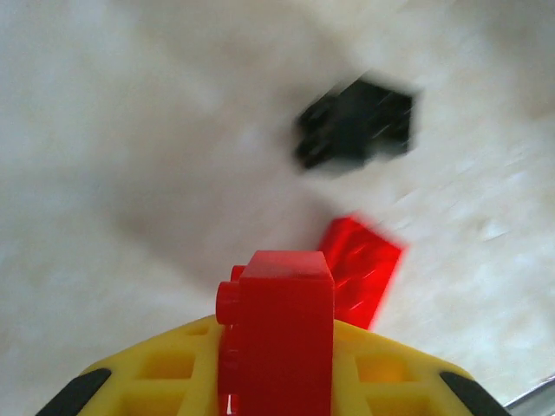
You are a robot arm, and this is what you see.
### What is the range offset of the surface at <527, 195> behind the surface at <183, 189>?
about 0.063 m

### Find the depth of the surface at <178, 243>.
about 0.149 m

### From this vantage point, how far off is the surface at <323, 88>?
about 0.175 m

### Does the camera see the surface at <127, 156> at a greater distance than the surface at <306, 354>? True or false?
true

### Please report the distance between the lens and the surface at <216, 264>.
about 0.153 m

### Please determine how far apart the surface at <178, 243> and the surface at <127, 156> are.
about 0.043 m

